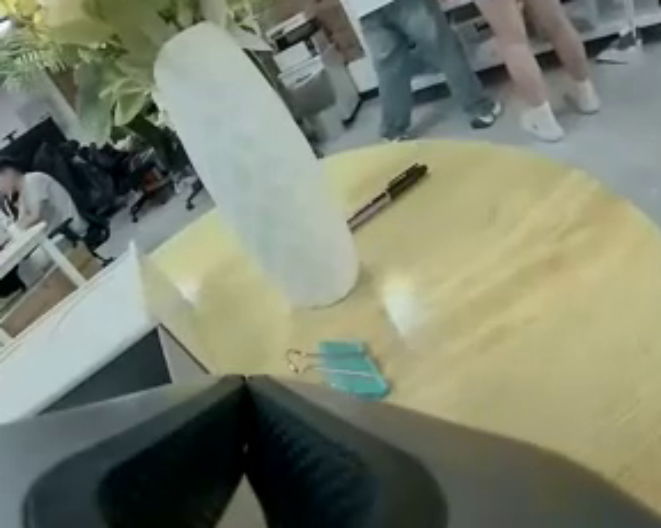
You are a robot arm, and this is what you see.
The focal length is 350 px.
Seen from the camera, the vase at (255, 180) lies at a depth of 188 mm.
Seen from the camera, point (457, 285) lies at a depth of 226 mm.
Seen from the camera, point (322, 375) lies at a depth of 216 mm.
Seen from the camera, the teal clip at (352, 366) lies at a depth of 207 mm.
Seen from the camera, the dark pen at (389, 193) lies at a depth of 321 mm.
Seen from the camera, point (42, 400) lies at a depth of 179 mm.
